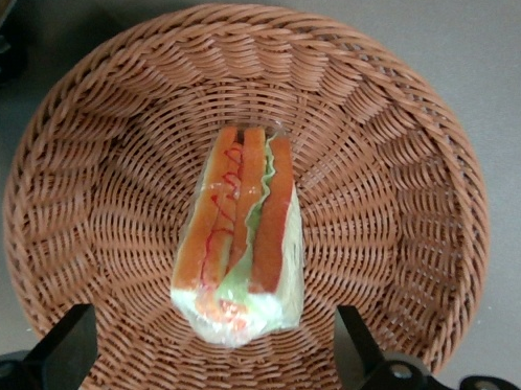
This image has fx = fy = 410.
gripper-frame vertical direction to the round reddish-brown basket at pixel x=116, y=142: up
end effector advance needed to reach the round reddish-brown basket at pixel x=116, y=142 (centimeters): 12.3
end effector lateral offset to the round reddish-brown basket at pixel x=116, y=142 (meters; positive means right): -0.077
